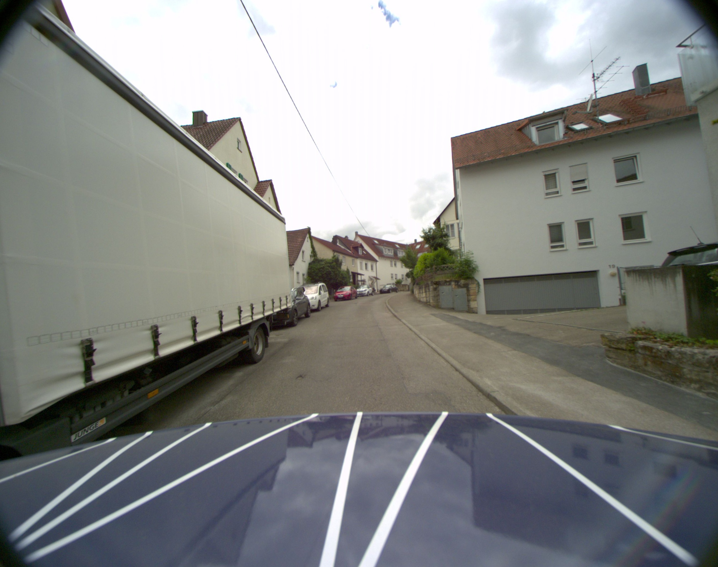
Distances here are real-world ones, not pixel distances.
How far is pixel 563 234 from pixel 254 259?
47.5 feet

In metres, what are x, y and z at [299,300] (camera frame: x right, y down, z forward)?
(-2.56, 0.60, 10.55)

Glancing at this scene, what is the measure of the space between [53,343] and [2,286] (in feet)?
1.43

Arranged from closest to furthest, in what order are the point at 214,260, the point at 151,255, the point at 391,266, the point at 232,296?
1. the point at 151,255
2. the point at 214,260
3. the point at 232,296
4. the point at 391,266

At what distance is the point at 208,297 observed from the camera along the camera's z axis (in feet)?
11.3

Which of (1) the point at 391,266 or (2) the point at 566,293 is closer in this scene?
(2) the point at 566,293

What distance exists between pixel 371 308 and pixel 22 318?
51.1 feet

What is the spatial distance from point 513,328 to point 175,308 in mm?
8146

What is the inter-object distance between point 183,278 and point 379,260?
48260 mm

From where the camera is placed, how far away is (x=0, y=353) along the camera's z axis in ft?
4.66

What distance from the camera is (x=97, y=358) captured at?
6.34ft

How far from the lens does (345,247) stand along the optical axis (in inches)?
1669

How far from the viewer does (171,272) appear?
2.78 meters

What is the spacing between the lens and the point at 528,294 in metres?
13.1

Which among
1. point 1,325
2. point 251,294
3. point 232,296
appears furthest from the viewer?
point 251,294

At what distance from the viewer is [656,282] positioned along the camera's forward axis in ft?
11.5

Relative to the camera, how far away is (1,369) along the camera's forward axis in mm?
1420

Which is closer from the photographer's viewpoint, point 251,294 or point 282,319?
point 251,294

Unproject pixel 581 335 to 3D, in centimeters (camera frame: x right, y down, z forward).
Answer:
(499, 112, 570)

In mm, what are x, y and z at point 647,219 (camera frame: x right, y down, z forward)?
(12953, -3035, 11391)

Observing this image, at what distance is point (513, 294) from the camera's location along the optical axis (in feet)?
43.6

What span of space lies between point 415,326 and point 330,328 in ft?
10.4

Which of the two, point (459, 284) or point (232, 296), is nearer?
point (232, 296)
